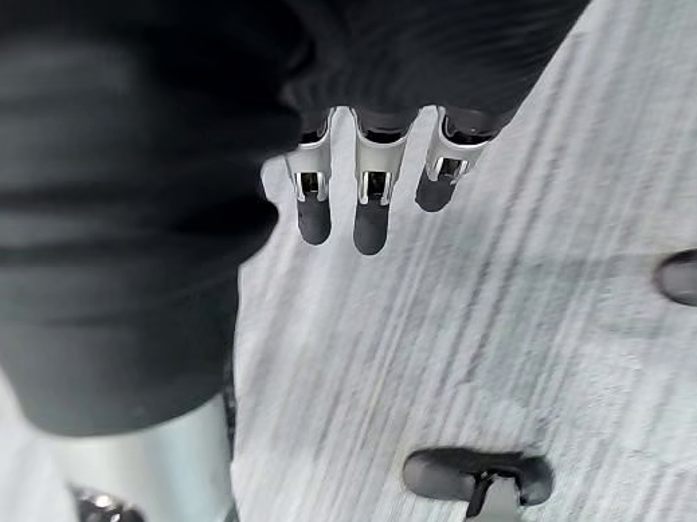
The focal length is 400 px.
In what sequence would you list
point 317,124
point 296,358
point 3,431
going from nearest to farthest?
point 317,124, point 296,358, point 3,431

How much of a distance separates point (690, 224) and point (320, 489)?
1.879ft

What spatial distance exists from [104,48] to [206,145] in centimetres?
1.4

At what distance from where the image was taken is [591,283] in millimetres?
490

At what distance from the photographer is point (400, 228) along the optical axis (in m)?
0.55

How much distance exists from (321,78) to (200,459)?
2.55 inches

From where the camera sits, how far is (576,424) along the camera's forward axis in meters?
0.49

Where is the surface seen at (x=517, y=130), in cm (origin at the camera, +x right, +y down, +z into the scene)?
(21.3, -16.5, 51.5)

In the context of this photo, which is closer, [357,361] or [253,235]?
[253,235]

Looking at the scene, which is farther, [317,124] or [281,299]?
[281,299]

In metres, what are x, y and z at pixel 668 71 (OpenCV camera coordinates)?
(0.369, -0.219, 0.471)

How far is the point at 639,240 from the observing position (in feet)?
1.57

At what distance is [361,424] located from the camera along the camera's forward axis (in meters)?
0.56

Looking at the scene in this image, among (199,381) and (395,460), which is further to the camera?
(395,460)

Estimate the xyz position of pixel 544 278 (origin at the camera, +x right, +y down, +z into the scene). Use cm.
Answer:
(24.1, 2.1, 50.3)

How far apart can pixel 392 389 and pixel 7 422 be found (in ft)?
2.59

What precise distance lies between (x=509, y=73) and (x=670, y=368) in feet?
1.77

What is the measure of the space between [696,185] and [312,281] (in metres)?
0.48

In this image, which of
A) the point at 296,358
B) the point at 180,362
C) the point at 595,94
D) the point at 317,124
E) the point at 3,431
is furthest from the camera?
the point at 3,431

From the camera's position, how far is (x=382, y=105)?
0.283ft

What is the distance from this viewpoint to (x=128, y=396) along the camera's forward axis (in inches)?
2.25

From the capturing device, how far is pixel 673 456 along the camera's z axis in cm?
46.8

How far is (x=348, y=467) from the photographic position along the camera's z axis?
564 millimetres
